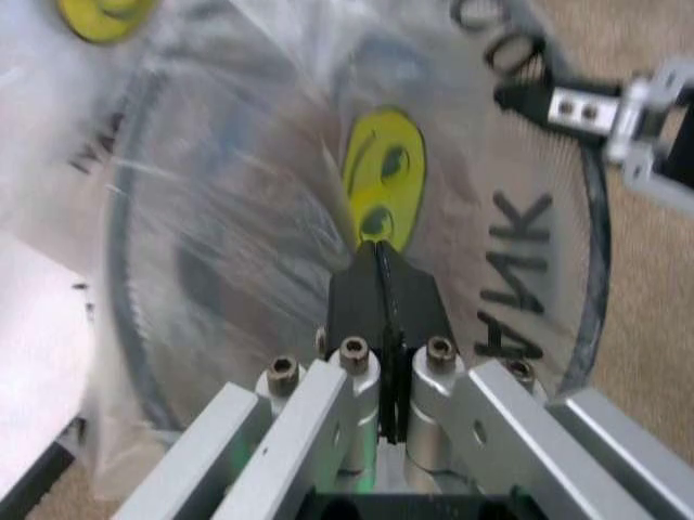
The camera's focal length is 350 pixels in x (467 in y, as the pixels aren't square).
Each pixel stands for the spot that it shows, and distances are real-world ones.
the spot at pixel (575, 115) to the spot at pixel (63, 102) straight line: 31.4 cm.
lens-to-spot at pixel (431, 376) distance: 8.6 cm.
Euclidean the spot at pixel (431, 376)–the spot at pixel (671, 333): 51.6 cm.
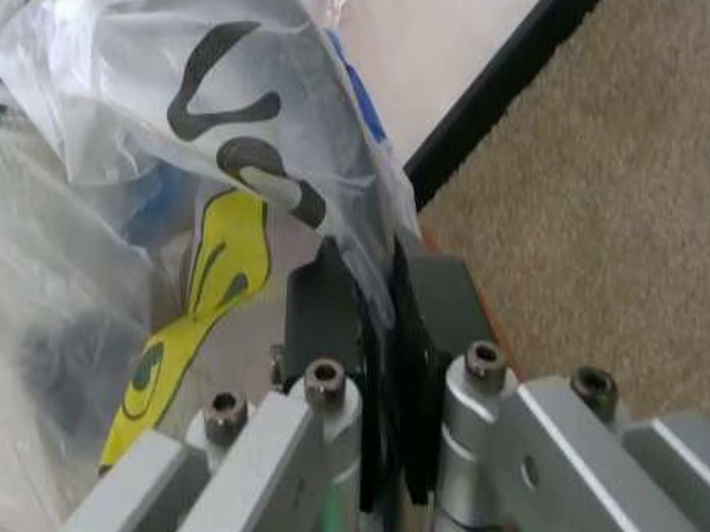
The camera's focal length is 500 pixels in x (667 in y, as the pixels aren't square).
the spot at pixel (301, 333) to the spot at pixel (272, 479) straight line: 3.3 cm.
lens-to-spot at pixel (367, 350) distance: 10.2 cm.
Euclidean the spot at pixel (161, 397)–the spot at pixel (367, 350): 8.7 cm.
